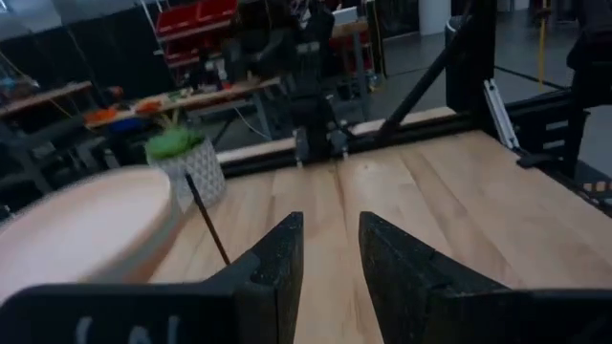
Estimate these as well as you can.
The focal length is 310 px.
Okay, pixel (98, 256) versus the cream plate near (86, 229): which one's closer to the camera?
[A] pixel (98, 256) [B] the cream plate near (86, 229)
A
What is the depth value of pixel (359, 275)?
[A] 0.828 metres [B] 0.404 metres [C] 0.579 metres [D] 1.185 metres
B
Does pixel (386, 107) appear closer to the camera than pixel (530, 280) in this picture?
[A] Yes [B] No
B
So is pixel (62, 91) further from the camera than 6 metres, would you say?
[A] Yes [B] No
B
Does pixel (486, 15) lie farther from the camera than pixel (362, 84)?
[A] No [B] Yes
A
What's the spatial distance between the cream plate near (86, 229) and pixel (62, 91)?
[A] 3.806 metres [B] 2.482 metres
A
